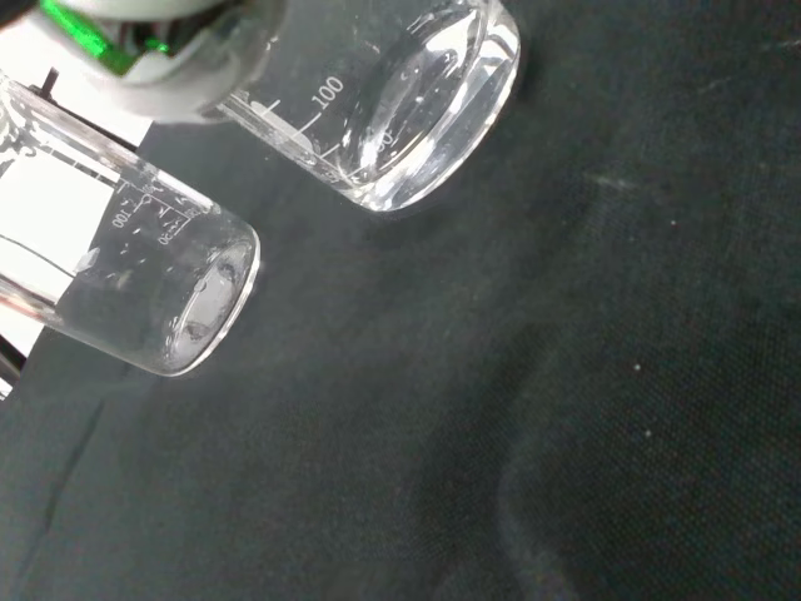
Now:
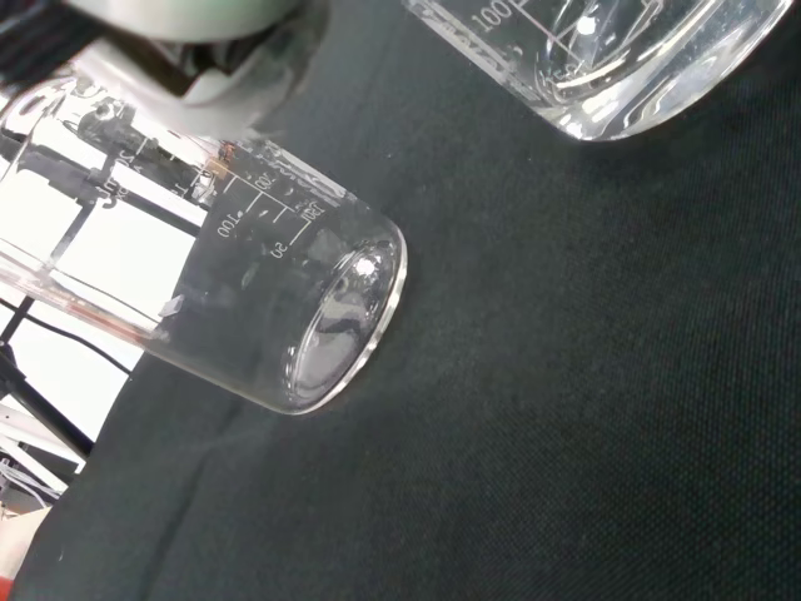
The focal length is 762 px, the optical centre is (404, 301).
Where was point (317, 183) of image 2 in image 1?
[189, 196]
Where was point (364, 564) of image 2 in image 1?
[192, 496]
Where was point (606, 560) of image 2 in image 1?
[305, 506]
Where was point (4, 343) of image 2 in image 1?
out of view
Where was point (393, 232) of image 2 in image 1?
[250, 234]
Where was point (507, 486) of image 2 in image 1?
[273, 453]
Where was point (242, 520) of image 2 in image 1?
[124, 454]
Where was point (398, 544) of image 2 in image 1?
[212, 484]
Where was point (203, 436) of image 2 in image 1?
[106, 379]
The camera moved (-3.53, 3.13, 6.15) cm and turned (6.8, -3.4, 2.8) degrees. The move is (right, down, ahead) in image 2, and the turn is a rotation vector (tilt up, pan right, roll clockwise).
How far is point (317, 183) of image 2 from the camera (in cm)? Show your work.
Same point in image 1: (189, 196)
Lens distortion: small
With the camera's turn undone = (189, 196) rotated by (-6.8, 3.4, -2.8) degrees = (236, 297)
Shift in y = 297 - 183 = 114 px
Pixels from centre = 297 - 301 = -4 px
Depth = (focal length * move down - pixels from centre * move ahead) / shift = (762 * 3.13 - (-4) * 6.15) / 114 = (2385.06 - (-24.6)) / 114 = 2409.66 / 114 = 21.1 cm
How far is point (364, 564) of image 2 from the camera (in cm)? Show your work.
Same point in image 1: (192, 496)
Lens distortion: small
With the camera's turn undone = (192, 496) rotated by (-6.8, 3.4, -2.8) degrees = (245, 602)
Shift in x = 245 - 364 = -119 px
Pixels from centre = 245 - 404 = -159 px
Depth = (focal length * move right - pixels from centre * move ahead) / shift = (762 * (-3.53) - (-159) * 6.15) / (-119) = (-2689.86 - (-977.85)) / (-119) = -1712.01 / (-119) = 14.4 cm
